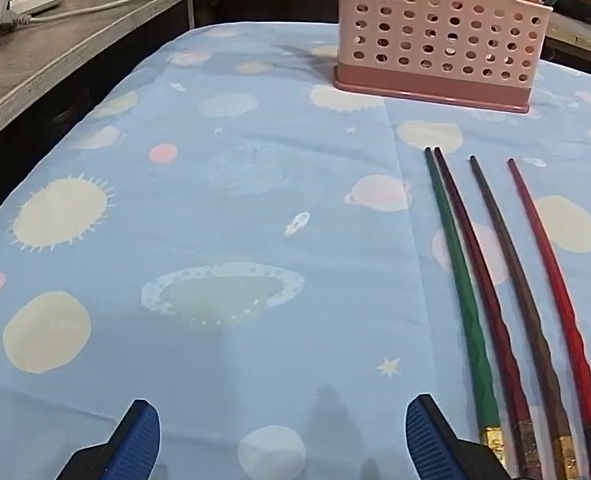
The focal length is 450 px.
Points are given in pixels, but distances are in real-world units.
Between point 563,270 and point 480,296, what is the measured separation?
62mm

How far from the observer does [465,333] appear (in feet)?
0.620

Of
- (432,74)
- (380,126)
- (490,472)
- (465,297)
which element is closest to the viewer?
(490,472)

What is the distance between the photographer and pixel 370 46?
0.350m

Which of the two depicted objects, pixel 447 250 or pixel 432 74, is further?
pixel 432 74

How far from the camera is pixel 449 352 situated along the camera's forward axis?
0.595ft

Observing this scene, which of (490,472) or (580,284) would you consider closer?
(490,472)

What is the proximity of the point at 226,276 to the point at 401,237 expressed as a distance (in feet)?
0.309

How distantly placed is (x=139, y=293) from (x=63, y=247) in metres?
0.063

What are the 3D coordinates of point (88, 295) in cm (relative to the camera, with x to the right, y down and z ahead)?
(-10.1, 2.6, 20.1)

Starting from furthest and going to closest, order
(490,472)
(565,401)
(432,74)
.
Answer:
(432,74) > (565,401) > (490,472)

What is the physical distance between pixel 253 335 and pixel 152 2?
15.53 inches

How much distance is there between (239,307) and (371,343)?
0.061 meters

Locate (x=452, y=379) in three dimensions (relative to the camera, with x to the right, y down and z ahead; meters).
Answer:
(0.066, 0.057, 0.172)

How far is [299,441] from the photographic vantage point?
153 millimetres

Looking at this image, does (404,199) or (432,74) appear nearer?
(404,199)

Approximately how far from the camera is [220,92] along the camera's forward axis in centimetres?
36.4

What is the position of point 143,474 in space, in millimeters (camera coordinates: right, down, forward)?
(-38, 58, 97)

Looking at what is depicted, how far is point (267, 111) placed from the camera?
13.23 inches

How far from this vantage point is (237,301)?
0.659ft

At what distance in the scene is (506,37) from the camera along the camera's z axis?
0.326 metres

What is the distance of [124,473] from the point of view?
8.6 cm

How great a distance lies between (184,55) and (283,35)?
0.126 meters
